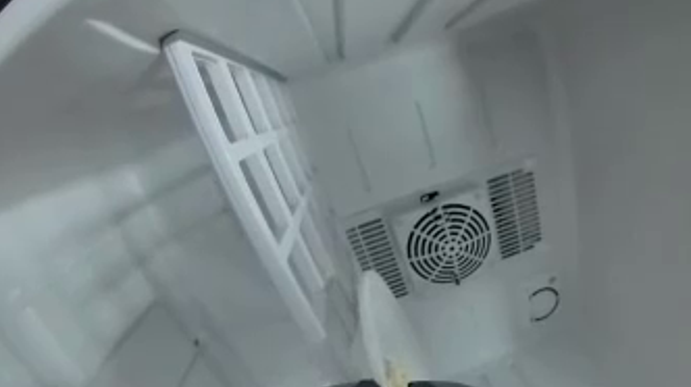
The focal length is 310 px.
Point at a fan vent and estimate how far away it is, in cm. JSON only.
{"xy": [446, 240], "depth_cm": 28.0}
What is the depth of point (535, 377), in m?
0.310
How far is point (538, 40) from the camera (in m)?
0.228
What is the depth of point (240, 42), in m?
0.092
